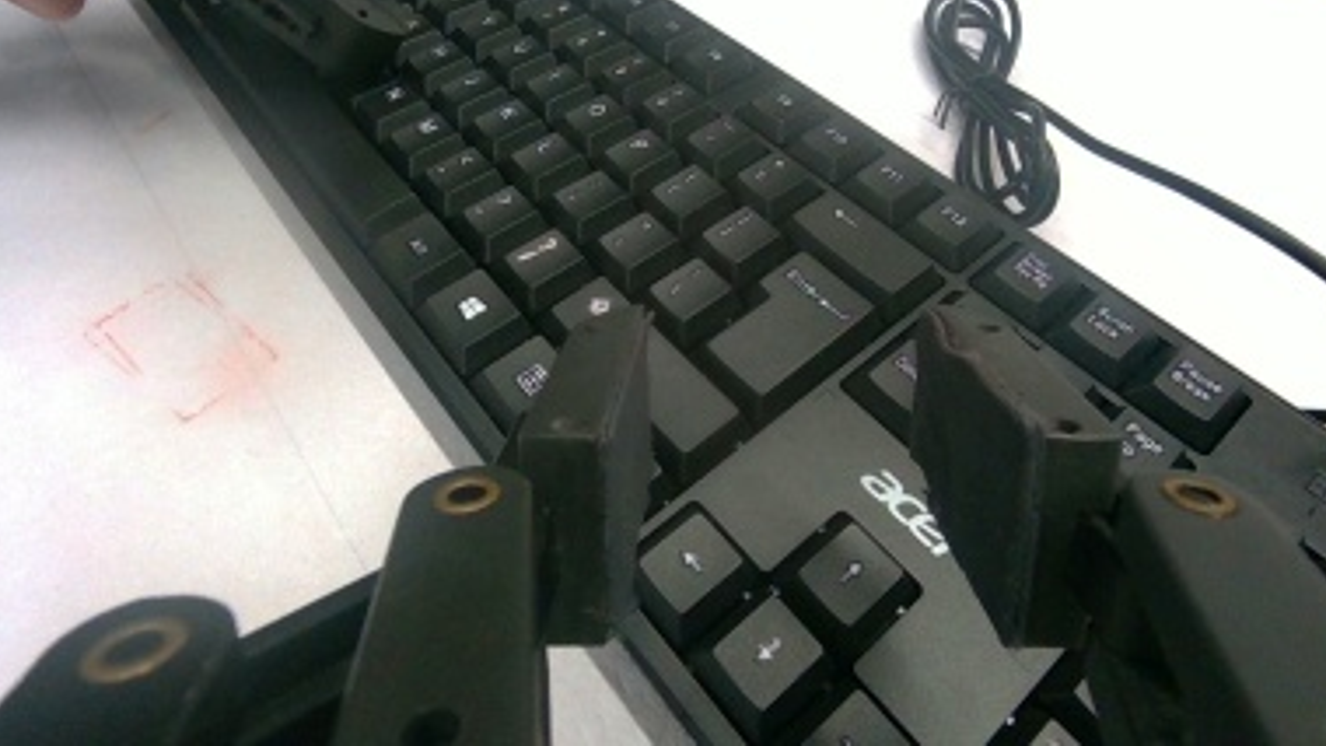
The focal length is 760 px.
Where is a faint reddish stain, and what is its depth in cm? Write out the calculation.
Location: (194, 355)
Endpoints: (142, 386), (221, 302)
Size in pixels = √((221 - 142)² + (386 - 302)²) = 115 px
Real size ≈ 2.5 cm
Distance from the camera = focal length · real size / size in pixels = 760 · 2.5 / 115 = 16.5 cm
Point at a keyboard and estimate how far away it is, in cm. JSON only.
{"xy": [575, 166], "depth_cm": 18.9}
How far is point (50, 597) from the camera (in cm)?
14.1
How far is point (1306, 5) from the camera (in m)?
0.292
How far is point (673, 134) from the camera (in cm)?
19.6
